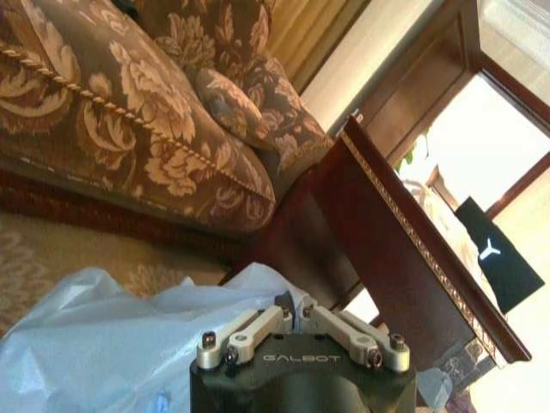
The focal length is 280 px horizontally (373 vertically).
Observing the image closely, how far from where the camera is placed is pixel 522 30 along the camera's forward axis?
2.62 m

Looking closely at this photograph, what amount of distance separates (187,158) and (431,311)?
698 mm

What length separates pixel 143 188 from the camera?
78.5 centimetres

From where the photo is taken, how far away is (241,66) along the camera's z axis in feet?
5.18

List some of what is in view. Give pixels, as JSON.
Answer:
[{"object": "crinkled garbage bag", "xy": [103, 344]}]

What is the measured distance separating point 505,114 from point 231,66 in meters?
2.58

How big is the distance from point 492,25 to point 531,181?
49.62 inches

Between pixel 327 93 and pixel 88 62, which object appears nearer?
pixel 88 62

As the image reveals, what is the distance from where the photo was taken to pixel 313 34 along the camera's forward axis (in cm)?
323.1

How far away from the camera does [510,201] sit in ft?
7.88

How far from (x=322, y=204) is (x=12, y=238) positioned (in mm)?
842

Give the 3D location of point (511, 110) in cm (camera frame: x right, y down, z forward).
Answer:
(214.5, -67.7, 255.3)

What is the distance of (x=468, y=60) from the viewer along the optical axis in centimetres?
268.9

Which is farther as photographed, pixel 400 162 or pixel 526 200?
pixel 400 162

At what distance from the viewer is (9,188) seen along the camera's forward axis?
690 millimetres

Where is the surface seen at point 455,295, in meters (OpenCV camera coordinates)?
(0.324, 0.118, 0.506)

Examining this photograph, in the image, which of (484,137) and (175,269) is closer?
(175,269)

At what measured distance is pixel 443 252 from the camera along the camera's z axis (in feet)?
1.74
